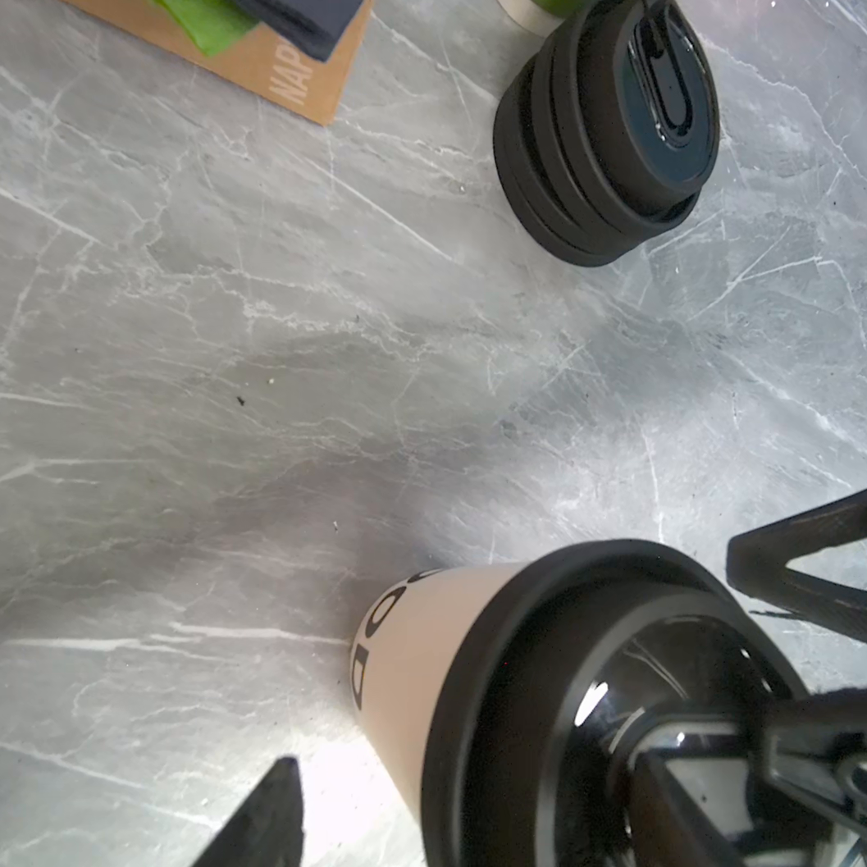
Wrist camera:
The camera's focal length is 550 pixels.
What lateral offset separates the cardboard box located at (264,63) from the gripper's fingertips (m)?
Left by 0.064 m
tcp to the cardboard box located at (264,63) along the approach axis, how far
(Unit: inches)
6.3 in
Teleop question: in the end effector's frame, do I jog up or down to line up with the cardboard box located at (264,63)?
Up
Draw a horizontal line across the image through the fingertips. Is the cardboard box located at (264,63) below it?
No
